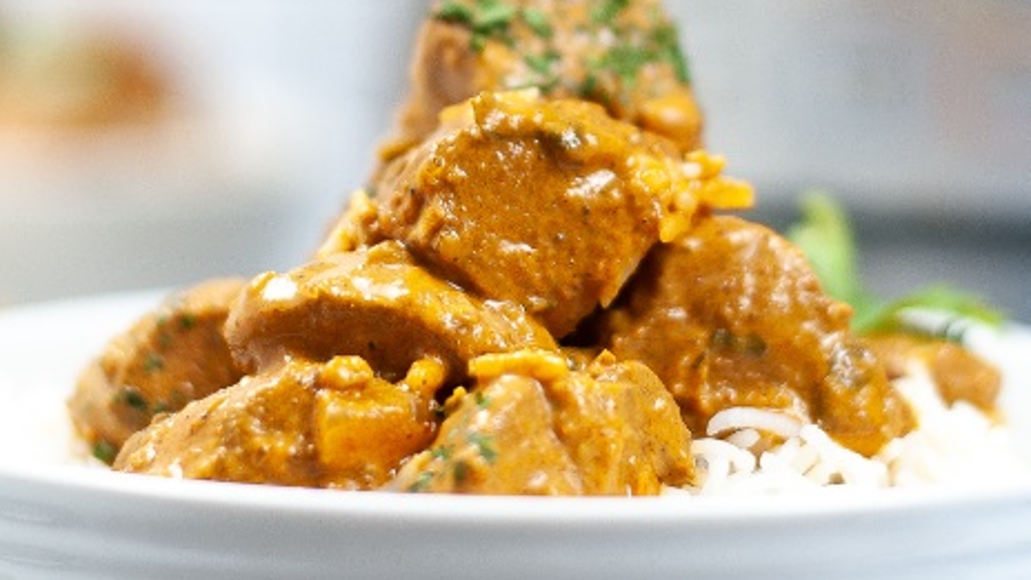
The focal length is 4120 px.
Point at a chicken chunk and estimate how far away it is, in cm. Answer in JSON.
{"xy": [545, 198], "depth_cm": 46.4}
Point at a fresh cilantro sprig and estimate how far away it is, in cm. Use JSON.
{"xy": [852, 285], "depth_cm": 52.9}
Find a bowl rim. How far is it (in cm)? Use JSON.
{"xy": [492, 507], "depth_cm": 41.1}
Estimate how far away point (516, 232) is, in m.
0.462
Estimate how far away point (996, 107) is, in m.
0.759
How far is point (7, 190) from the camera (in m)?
0.843
